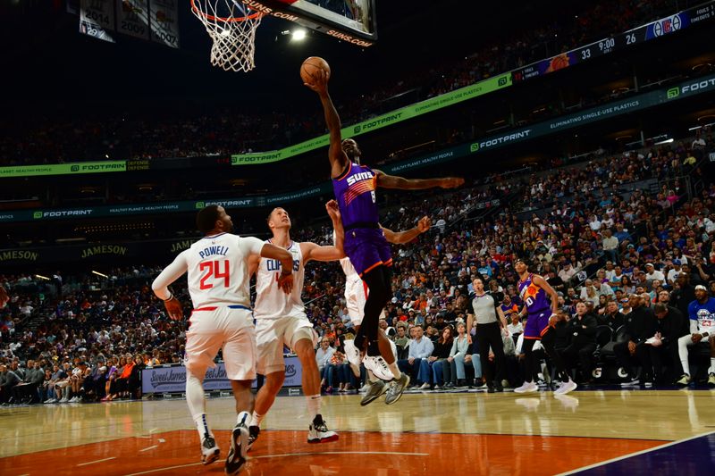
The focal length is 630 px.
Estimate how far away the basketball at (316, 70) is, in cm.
538.7
